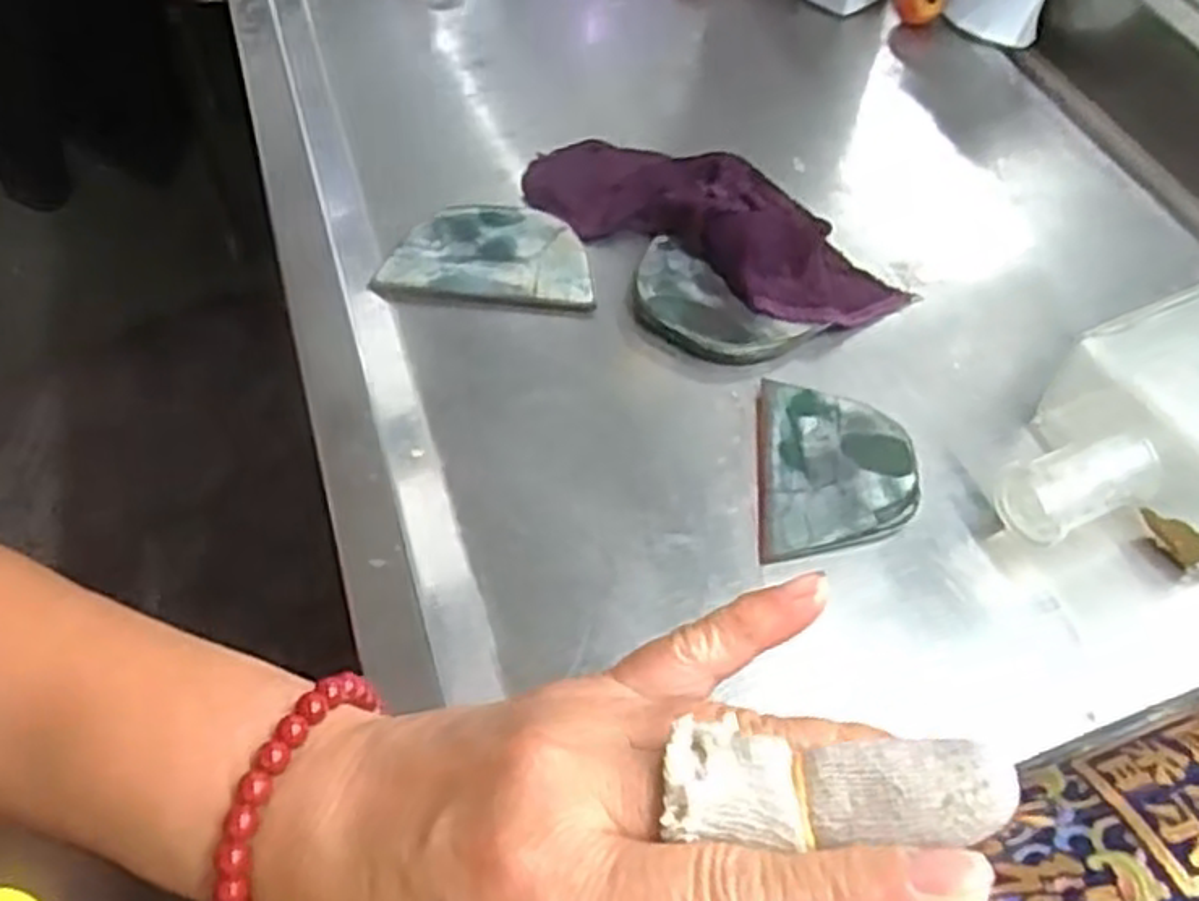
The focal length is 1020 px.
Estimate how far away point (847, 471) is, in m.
0.390
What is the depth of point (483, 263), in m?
0.463
